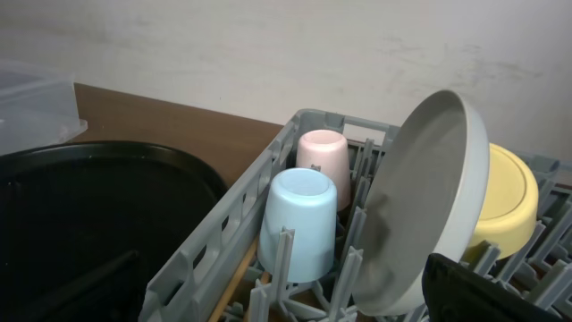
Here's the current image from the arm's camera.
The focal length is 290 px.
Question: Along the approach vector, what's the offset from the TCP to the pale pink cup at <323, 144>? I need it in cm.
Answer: 23.3 cm.

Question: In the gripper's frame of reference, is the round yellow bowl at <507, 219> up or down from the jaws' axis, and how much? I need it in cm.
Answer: Down by 6.6 cm.

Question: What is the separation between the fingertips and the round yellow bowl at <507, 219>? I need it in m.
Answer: 0.222 m.

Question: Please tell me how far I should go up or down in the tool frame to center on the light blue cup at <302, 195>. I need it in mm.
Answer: Down by 51 mm.

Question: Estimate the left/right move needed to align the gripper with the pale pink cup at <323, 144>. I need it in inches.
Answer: Right by 1.7 in.

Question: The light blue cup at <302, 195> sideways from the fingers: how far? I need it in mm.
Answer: Right by 14 mm.

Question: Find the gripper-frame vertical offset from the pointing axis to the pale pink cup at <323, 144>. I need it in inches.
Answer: Down by 1.9 in.

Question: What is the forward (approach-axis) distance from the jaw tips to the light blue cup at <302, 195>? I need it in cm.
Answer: 12.8 cm.

